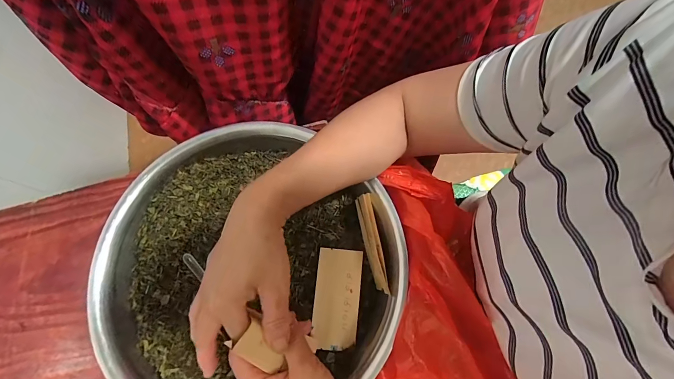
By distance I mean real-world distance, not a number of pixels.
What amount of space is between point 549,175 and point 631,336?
0.400 feet

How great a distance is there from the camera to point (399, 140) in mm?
337

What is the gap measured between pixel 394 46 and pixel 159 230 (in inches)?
14.79

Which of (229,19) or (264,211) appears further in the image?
(229,19)

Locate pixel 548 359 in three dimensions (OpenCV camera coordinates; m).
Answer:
(0.174, 0.140, 0.260)

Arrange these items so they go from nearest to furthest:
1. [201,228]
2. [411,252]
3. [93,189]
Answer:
[411,252], [201,228], [93,189]

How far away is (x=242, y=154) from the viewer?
0.418 meters

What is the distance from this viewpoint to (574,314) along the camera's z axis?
24.6cm

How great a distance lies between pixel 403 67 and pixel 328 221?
25.3 cm

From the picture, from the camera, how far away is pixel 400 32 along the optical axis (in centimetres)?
39.8

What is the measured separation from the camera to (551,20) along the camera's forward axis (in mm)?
413

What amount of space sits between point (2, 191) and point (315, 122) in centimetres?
66.3

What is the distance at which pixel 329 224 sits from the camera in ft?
1.270

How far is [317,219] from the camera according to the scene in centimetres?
38.7

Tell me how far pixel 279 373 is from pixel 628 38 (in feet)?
1.146

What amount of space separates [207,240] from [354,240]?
0.177m

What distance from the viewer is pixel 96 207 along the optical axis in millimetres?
466

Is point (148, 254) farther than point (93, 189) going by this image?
No

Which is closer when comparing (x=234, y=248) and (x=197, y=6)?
(x=234, y=248)

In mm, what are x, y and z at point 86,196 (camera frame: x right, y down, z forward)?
(-374, 11, 472)

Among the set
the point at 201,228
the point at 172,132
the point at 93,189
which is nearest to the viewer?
the point at 201,228

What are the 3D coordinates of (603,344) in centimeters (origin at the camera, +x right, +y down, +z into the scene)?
(19.1, 11.1, 22.7)

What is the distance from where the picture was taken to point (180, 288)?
389 mm
